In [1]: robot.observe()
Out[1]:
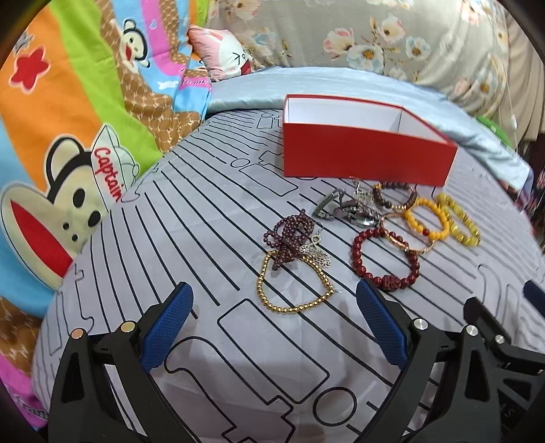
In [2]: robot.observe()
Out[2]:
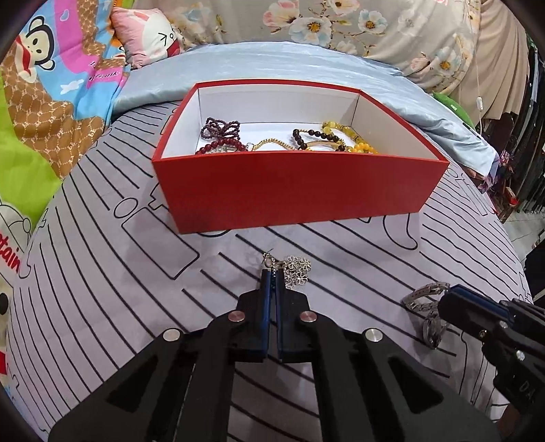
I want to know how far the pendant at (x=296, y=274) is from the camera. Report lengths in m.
0.136
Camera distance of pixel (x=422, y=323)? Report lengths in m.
0.113
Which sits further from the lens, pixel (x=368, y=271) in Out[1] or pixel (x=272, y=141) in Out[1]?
pixel (x=272, y=141) in Out[1]
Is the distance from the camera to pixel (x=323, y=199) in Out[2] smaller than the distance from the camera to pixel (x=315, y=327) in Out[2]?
no
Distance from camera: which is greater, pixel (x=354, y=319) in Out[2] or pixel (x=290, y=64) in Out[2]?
pixel (x=290, y=64) in Out[2]
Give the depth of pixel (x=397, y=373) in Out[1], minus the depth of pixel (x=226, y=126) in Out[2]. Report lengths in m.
-0.136
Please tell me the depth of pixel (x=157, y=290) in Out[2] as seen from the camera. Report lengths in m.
0.119
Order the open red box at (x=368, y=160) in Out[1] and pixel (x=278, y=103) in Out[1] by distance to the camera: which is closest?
open red box at (x=368, y=160) in Out[1]
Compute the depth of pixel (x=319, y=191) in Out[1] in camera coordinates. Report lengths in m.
0.220
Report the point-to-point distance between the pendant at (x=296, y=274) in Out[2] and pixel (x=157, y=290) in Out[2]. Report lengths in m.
0.094
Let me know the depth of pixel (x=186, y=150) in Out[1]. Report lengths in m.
0.314
